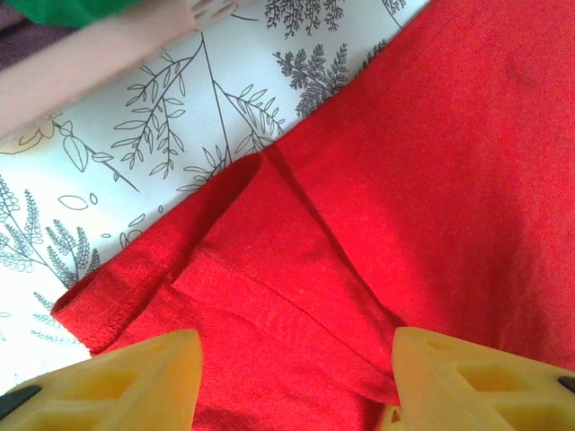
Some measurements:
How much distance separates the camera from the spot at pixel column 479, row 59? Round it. Estimated at 0.18 metres.
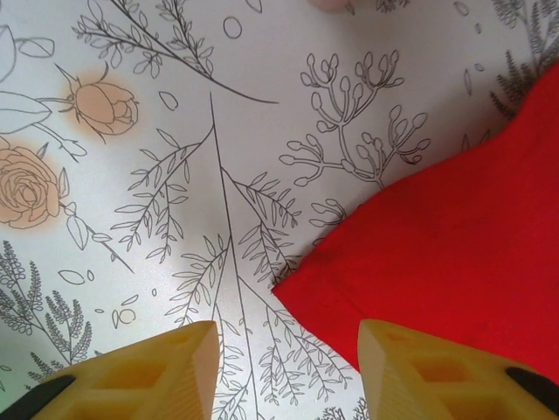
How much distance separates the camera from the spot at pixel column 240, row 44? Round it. Estimated at 0.11 metres.
